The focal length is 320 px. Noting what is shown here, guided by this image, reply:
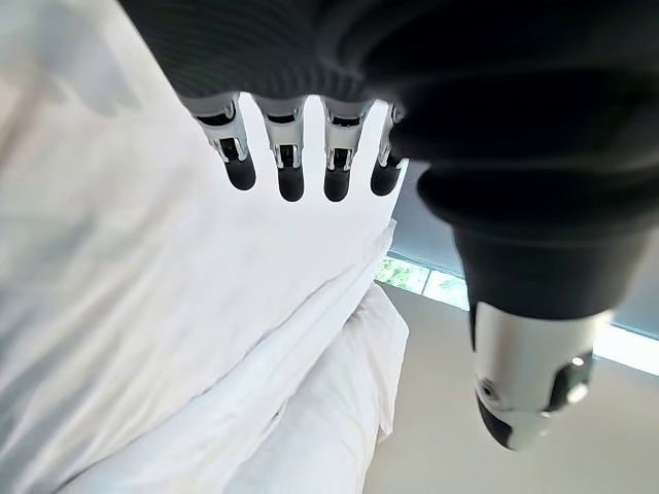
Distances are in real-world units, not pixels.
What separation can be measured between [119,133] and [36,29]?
0.06m

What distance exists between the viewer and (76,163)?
187 millimetres

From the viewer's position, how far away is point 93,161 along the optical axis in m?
0.19

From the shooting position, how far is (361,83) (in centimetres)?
7.0

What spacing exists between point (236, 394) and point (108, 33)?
1.260ft

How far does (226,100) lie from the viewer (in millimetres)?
105

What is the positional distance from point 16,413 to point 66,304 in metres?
0.08

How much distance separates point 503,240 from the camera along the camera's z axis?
61 millimetres

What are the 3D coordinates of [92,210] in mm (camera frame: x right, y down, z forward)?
(-153, -35, 203)

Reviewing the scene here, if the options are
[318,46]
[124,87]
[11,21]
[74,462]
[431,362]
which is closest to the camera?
[318,46]

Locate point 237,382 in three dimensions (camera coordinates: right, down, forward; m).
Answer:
(-0.128, 0.153, 0.421)

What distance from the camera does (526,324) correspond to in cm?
7.1

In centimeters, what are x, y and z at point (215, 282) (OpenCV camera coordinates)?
(-11.7, 1.7, 31.3)

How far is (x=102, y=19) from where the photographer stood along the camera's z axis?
0.17 meters

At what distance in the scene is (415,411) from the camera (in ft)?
3.71

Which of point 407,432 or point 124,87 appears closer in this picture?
point 124,87

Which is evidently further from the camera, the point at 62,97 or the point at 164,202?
the point at 164,202

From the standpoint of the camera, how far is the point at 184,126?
0.22 m

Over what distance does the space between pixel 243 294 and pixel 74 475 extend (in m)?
0.21

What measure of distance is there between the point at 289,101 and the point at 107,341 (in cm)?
23.6

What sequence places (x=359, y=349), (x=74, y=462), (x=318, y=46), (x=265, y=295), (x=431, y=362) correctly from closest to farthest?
(x=318, y=46) < (x=74, y=462) < (x=265, y=295) < (x=359, y=349) < (x=431, y=362)

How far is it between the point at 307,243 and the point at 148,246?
0.23m

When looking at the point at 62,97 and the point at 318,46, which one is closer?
the point at 318,46
